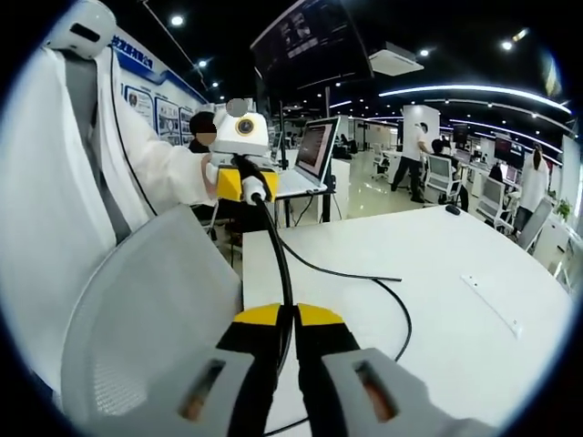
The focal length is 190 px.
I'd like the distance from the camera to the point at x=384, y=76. 314.2 cm
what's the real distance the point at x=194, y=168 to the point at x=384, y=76 489.9 cm
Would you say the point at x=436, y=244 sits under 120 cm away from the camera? Yes
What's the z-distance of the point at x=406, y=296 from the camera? 35.8 cm
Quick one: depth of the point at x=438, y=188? 214.4 cm
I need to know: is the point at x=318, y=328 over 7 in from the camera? No
